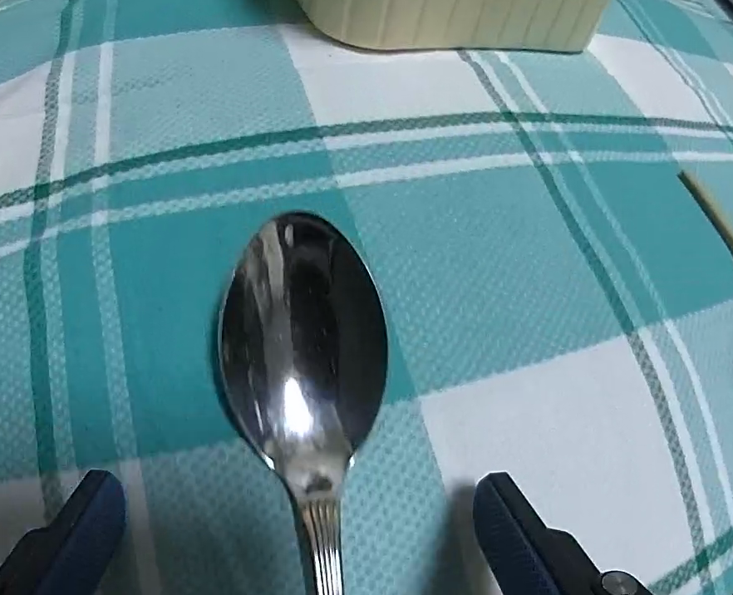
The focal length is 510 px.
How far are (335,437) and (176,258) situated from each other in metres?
0.07

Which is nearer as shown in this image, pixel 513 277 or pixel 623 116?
pixel 513 277

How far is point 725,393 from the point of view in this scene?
0.15 meters

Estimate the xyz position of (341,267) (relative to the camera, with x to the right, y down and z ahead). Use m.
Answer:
(-0.006, -0.007, 0.126)

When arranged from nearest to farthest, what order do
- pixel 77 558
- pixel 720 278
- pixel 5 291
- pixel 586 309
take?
pixel 77 558
pixel 5 291
pixel 586 309
pixel 720 278

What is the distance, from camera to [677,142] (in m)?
0.22

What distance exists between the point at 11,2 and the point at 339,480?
11.29 inches

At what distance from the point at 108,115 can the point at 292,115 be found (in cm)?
6.7

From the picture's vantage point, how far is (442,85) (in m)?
0.20

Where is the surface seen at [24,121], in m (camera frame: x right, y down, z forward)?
(-0.125, -0.070, 0.154)

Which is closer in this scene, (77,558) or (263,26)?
(77,558)

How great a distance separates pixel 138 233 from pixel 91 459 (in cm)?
6.6

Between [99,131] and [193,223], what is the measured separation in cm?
5.7

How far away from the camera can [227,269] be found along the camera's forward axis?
138 millimetres

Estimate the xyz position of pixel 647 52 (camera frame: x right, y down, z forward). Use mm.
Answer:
(183, -157, 265)

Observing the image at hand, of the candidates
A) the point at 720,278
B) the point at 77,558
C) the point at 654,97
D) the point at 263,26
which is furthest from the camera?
the point at 654,97

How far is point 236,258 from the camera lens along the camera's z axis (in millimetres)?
140

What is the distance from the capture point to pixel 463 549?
0.11 m

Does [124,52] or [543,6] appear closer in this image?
[124,52]

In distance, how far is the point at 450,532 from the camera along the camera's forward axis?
0.12 meters

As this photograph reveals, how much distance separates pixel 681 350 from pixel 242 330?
14.4cm

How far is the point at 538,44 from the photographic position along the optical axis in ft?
0.73

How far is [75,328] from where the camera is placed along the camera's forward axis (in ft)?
0.40
